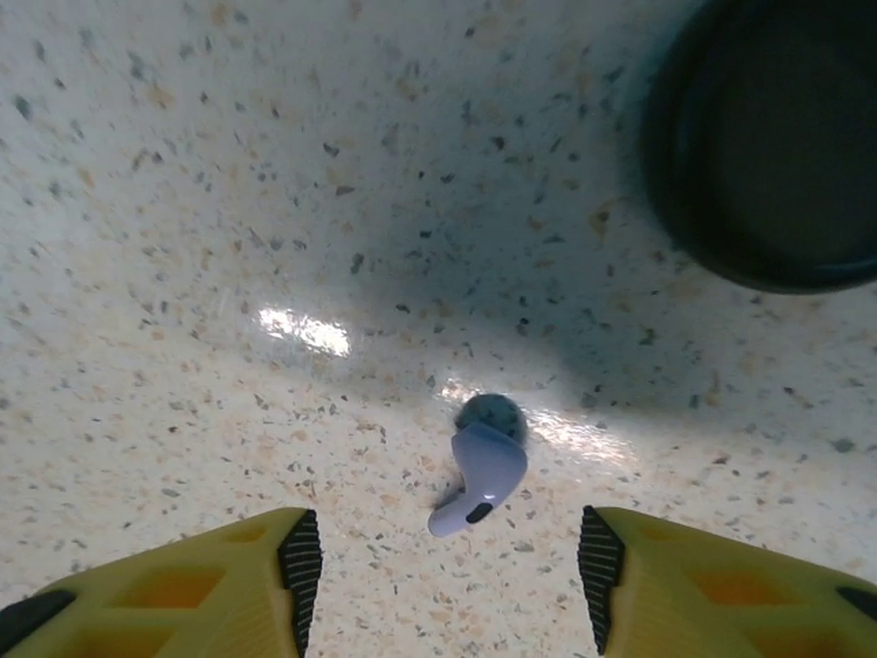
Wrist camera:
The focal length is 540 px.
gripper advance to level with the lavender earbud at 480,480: 16 millimeters
